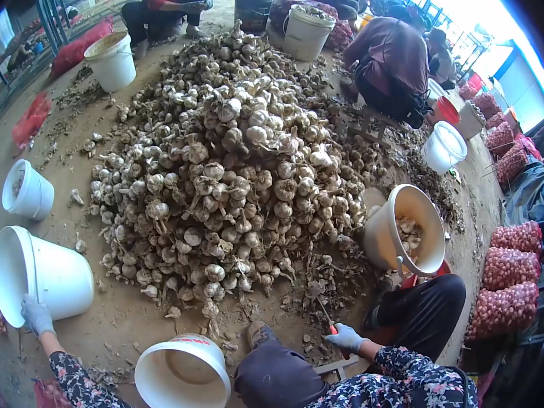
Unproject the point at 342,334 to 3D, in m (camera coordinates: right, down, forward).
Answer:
(0.202, 0.351, 0.468)

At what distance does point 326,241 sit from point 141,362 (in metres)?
0.736

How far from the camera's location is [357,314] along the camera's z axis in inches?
26.96

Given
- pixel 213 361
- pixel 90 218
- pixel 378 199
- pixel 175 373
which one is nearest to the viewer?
pixel 213 361

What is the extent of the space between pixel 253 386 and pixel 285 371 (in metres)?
0.056

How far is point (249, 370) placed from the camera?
0.815 ft

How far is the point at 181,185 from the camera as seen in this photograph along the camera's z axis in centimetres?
52.8

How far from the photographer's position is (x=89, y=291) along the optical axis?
499 mm

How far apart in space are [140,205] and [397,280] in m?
1.027

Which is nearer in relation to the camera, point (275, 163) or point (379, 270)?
point (275, 163)

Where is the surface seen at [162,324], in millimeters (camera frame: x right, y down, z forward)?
(-366, 414, 557)

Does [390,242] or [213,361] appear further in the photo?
[390,242]

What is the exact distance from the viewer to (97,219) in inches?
25.33

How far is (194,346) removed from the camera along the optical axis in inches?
15.83

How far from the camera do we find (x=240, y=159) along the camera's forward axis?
0.528 meters

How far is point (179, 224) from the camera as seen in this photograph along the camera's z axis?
57.2 centimetres

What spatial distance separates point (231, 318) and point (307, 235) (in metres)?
0.383

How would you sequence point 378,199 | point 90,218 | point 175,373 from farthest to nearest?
point 378,199
point 90,218
point 175,373

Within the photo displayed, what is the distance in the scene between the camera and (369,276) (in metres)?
0.750

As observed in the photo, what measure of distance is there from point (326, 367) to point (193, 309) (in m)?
0.535

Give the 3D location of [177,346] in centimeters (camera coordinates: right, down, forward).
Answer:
(-21.7, 33.8, 37.4)

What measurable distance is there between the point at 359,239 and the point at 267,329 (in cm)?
48.8

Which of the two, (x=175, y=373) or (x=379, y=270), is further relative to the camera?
(x=379, y=270)
